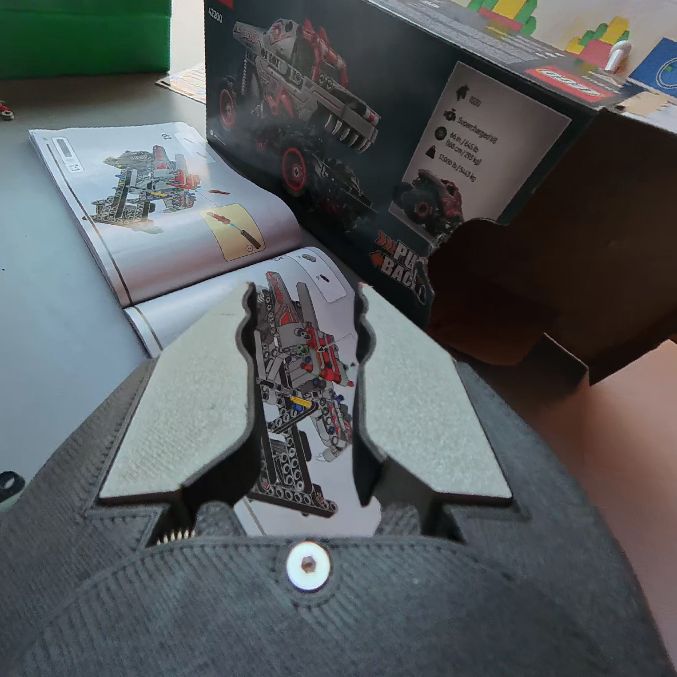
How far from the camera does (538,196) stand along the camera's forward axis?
0.225 meters

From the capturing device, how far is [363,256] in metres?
0.247

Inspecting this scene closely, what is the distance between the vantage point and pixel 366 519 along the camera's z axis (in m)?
0.168

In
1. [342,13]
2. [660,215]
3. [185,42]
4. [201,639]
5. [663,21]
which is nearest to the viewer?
[201,639]

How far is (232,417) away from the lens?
7.6cm

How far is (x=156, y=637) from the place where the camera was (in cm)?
4.3

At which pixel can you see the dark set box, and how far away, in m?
(342, 115), 0.202 m

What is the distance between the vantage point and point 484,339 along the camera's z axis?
243mm

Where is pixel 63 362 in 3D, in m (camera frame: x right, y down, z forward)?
(-0.138, 0.011, 0.167)

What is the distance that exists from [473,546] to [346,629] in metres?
0.024

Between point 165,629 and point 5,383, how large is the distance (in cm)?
17.4

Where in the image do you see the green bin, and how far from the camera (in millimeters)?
[19,0], 250 millimeters

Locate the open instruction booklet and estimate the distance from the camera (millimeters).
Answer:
(166, 212), 218 millimeters

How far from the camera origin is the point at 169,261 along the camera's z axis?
0.199 metres

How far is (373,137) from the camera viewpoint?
0.196 m

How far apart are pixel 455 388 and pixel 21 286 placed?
0.229m

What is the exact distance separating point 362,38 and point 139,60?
314mm

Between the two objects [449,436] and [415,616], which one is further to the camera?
[449,436]

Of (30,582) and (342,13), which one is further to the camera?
(342,13)

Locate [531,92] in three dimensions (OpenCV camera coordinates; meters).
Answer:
(0.075, -0.098, 0.144)
